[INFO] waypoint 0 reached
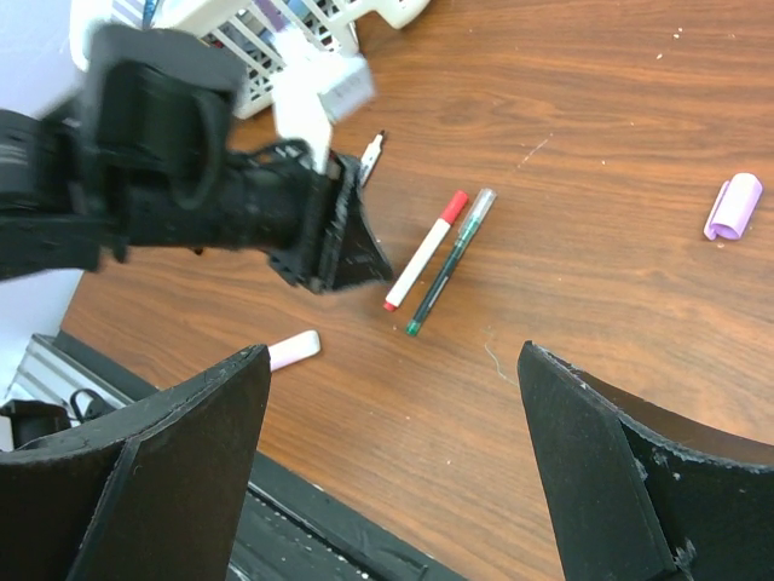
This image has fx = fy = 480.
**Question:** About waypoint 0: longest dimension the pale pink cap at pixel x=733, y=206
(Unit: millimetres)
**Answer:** about 44 mm

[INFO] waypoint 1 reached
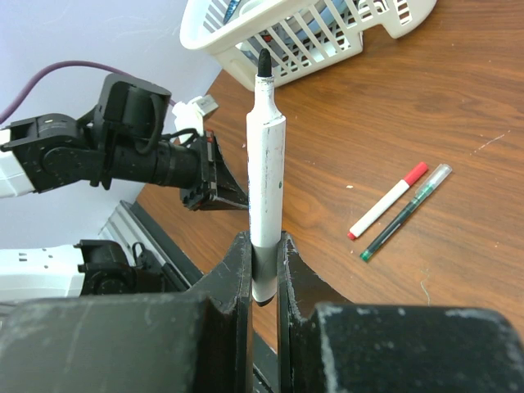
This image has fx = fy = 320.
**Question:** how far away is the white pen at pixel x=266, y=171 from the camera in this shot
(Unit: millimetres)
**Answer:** about 108 mm

